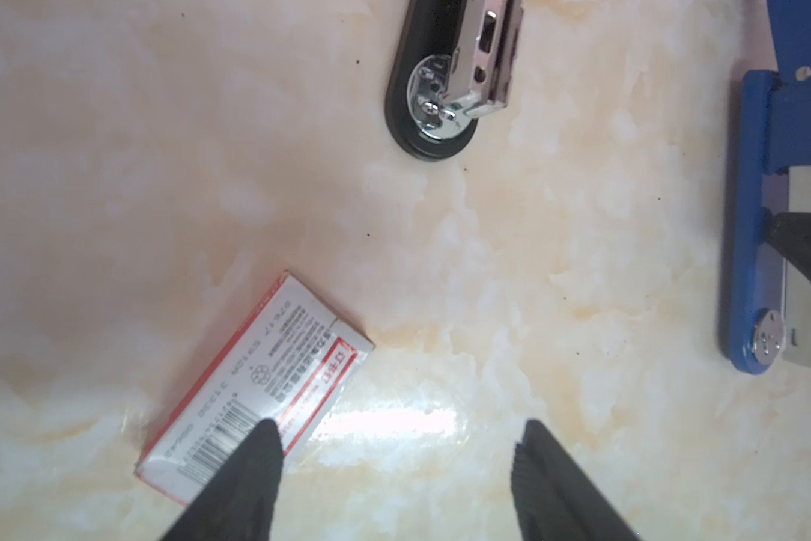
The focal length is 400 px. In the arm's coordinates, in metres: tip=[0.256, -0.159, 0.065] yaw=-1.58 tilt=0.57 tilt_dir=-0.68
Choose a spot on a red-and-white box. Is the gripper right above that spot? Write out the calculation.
Red-and-white box: pixel (277, 374)
Spot straight below the gripper: (342, 366)
Error right in the picture ≈ -0.022 m
Error up in the picture ≈ 0.000 m
Picture right, in the arm's axes = (cos(yaw), sin(yaw)) = (cos(-1.58), sin(-1.58)) = (-0.009, -1.000)
Picture up, in the arm's axes = (-sin(yaw), cos(yaw)) = (1.000, -0.009)
Move = error right × picture right + error up × picture up = -0.022 × (-0.009, -1.000) + 0.000 × (1.000, -0.009) = (0.000, 0.022) m
Target = tip + move = (0.256, -0.159) + (0.000, 0.022) = (0.256, -0.137) m
Distance to move = √(0.000² + 0.022²) = 0.022 m
Lined up (within 0.02 m)? 0.022 ≥ 0.02, so no
